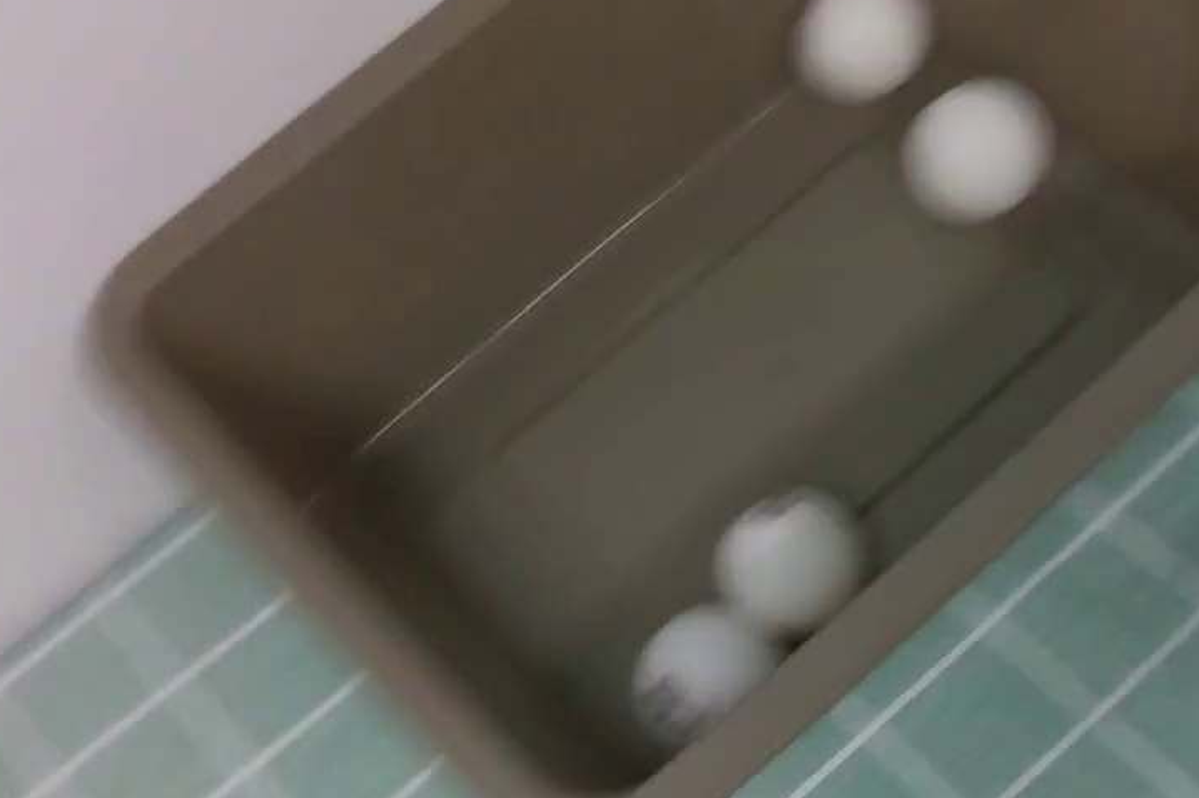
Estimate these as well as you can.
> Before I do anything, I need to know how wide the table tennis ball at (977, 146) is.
5.0 cm
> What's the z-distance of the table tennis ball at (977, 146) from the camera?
45.3 cm
